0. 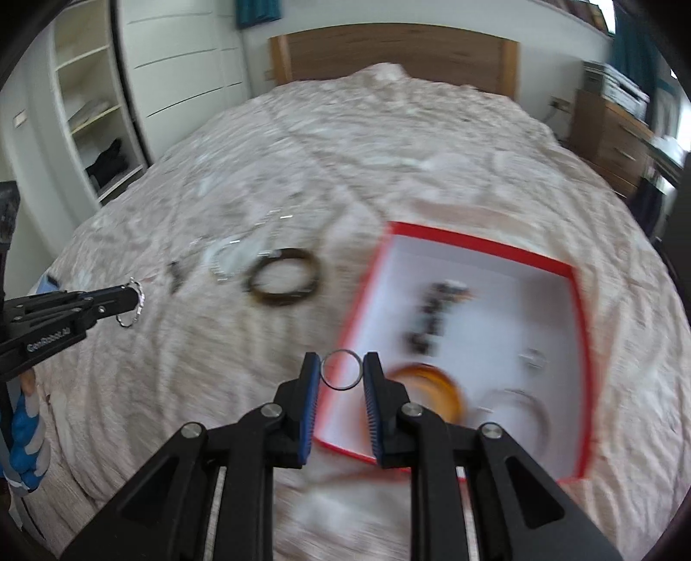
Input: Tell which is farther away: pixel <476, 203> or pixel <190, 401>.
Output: Between pixel <476, 203> and pixel <190, 401>, the one lying at greater depth is pixel <476, 203>.
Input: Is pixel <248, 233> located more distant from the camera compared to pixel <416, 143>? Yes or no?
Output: no
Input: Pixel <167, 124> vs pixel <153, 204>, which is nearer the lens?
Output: Pixel <167, 124> and pixel <153, 204> differ in depth, and the closer of them is pixel <153, 204>.
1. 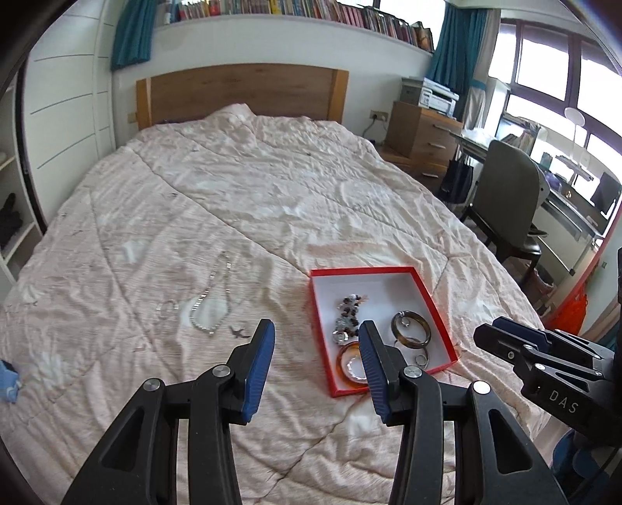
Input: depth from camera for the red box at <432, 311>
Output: From where the picture was taken, the red box at <432, 311> is about 0.382 metres away.
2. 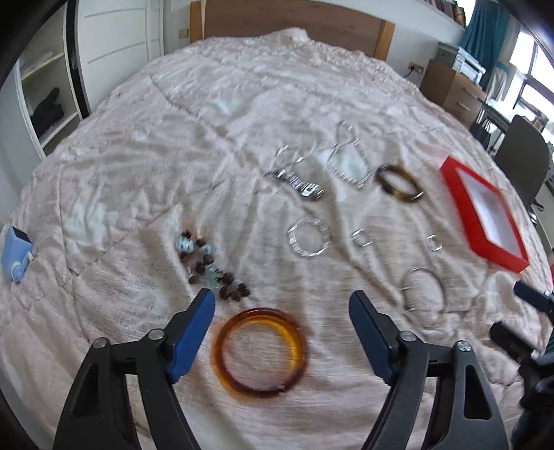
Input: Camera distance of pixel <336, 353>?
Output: Along the camera's viewing axis, pixel <336, 353> is 0.155 metres out.
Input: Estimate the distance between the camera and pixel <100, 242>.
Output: Relative to the camera, pixel <100, 242> sits at a depth of 0.170 metres.
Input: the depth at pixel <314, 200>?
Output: Looking through the camera, pixel <314, 200> is about 0.231 metres away.
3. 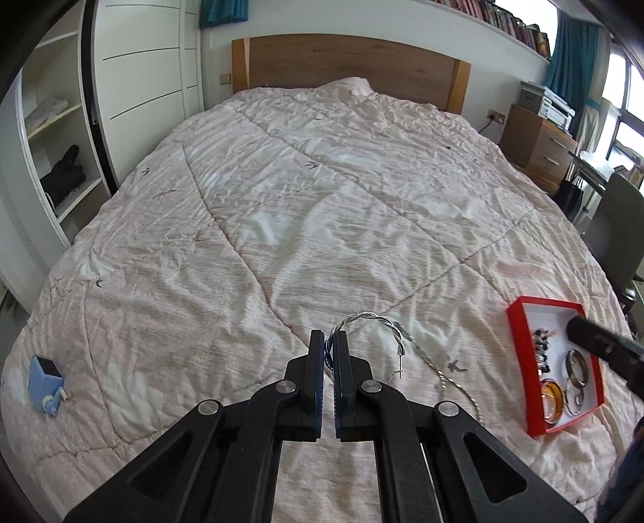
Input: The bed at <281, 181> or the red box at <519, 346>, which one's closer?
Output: Looking at the red box at <519, 346> and the bed at <281, 181>, what sits nearer the lens is the red box.
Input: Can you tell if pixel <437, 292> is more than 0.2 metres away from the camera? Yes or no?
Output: yes
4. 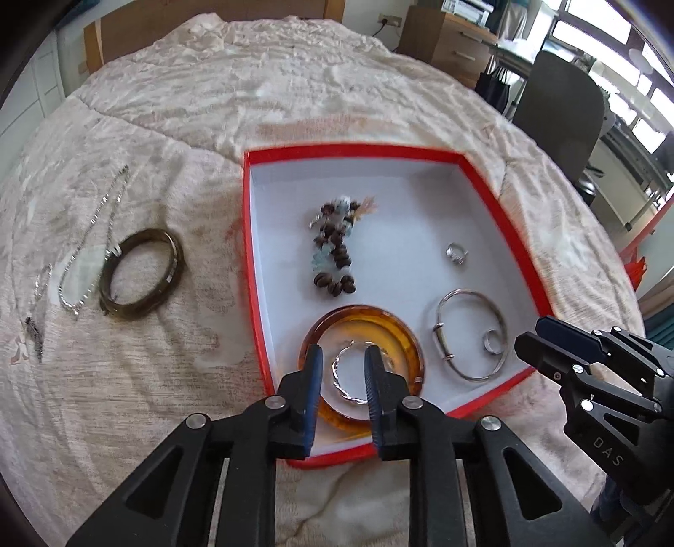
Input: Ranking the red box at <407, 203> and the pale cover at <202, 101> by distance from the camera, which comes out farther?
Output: Given the red box at <407, 203> and the pale cover at <202, 101>, the farther one from the lens is the pale cover.
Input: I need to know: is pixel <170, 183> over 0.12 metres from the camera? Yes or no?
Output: yes
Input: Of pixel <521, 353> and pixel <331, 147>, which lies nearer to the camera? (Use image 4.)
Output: Between pixel <521, 353> and pixel <331, 147>, the one that comes first in depth is pixel <521, 353>.
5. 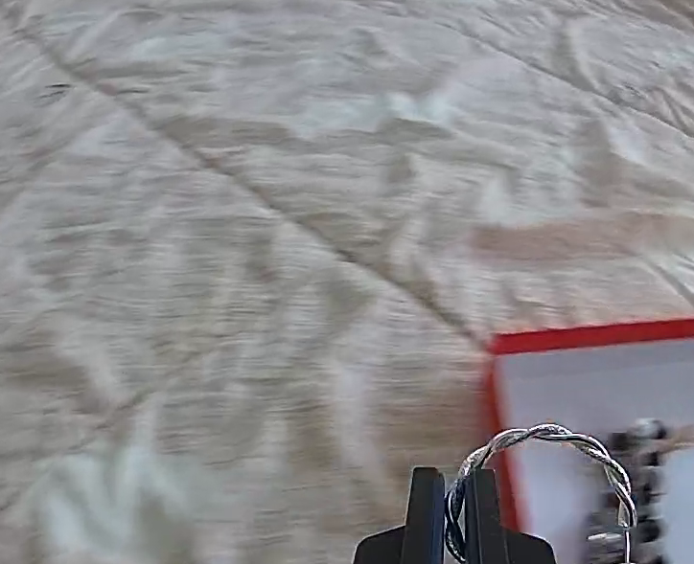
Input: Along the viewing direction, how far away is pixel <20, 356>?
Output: Along the camera's viewing axis, pixel <20, 356> is 0.307 metres out.
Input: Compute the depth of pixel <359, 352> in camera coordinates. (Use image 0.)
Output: The range from the camera to pixel <359, 352> is 0.206 metres.
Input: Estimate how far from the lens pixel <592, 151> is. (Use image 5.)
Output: The distance from the camera to pixel <592, 151> comes out to 0.401 metres.
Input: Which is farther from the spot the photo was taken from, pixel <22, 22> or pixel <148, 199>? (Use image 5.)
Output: As for pixel <22, 22> and pixel <148, 199>, the farther away is pixel <22, 22>.
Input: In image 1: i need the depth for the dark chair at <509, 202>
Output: Measured from the camera, the dark chair at <509, 202> is 0.843 metres away.
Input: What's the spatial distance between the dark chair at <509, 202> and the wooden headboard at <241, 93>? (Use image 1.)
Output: Going straight from the dark chair at <509, 202> to the wooden headboard at <241, 93> covers 1.756 metres.
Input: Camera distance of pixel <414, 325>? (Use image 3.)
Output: The distance between the lens and pixel <414, 325> is 0.288 metres.
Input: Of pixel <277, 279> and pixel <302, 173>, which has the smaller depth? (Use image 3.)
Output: Of pixel <302, 173> and pixel <277, 279>, the one nearer the lens is pixel <277, 279>.
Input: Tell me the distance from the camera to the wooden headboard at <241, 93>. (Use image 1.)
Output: The wooden headboard at <241, 93> appears at a camera distance of 1.292 metres.
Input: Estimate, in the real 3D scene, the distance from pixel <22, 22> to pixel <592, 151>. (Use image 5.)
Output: The vector from pixel <22, 22> to pixel <592, 151> has a length of 0.807 metres.
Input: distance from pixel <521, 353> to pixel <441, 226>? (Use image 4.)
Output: The straight-line distance between pixel <521, 353> and pixel <441, 226> is 0.128 metres.
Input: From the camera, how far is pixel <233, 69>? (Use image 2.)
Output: Measured from the camera, pixel <233, 69> is 0.546 metres away.
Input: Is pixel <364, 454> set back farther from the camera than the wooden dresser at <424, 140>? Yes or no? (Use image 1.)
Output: no
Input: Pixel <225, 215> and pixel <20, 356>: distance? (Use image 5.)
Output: Between pixel <225, 215> and pixel <20, 356>, the distance is 0.154 metres.
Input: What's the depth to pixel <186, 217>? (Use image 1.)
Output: The distance from the camera to pixel <186, 217> comes out to 0.520 metres.
